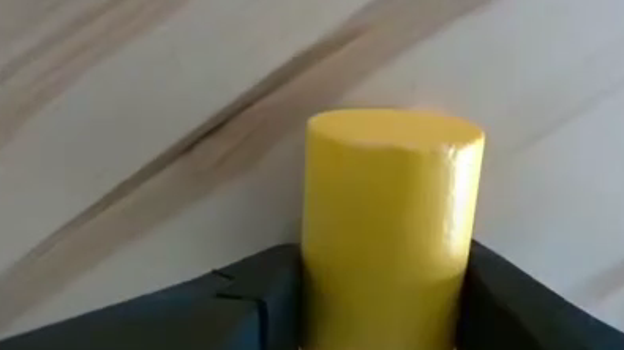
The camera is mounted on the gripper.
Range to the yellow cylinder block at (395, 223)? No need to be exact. From the look of it, the yellow cylinder block at (395, 223) is 8 centimetres from the camera.
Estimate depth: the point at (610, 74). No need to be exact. The point at (610, 74) has a depth from the camera of 10 centimetres.
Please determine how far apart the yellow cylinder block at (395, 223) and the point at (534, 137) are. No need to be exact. The segment joining the yellow cylinder block at (395, 223) and the point at (534, 137) has a length of 4 centimetres.
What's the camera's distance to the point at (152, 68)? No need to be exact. Seen from the camera, the point at (152, 68) lies at a depth of 9 centimetres.
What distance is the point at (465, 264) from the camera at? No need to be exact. Relative to the camera, the point at (465, 264) sits at a depth of 9 centimetres.
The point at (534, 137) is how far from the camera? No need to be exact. The distance from the camera to the point at (534, 137) is 10 centimetres.
